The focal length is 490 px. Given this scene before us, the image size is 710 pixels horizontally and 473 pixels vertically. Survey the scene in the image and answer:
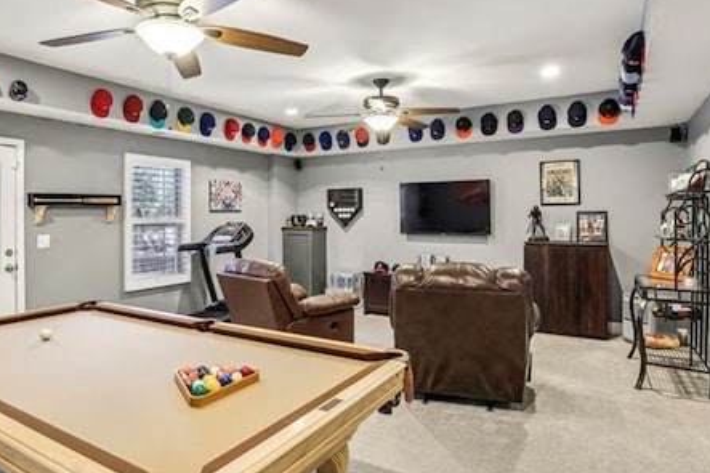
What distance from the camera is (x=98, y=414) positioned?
155 centimetres

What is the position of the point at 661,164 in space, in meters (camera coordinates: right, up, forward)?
(3.48, 0.83, 5.88)

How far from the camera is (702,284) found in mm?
4265

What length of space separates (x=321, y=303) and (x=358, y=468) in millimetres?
1677

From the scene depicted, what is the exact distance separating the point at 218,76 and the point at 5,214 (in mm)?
2327

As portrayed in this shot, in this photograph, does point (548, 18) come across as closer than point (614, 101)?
Yes

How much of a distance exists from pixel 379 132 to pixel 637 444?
3403 millimetres

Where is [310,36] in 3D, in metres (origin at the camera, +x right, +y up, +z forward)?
(-0.35, 1.51, 3.65)

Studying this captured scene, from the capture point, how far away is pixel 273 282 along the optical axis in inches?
155

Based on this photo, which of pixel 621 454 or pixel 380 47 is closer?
pixel 621 454

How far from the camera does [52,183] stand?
4.59m

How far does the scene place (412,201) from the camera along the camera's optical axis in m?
7.08

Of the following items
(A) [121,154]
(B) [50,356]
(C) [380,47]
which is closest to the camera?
(B) [50,356]

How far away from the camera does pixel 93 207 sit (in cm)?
498

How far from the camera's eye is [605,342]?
5.61 m

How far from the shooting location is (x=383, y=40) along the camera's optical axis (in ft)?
12.5

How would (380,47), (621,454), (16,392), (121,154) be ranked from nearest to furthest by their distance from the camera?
1. (16,392)
2. (621,454)
3. (380,47)
4. (121,154)

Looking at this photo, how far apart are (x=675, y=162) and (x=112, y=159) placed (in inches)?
248

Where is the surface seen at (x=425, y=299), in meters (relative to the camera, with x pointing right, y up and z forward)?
(0.50, -0.45, 3.61)

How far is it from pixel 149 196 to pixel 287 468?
197 inches

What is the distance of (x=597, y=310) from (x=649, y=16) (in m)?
3.62

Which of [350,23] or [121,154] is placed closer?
[350,23]

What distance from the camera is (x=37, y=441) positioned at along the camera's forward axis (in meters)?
1.30
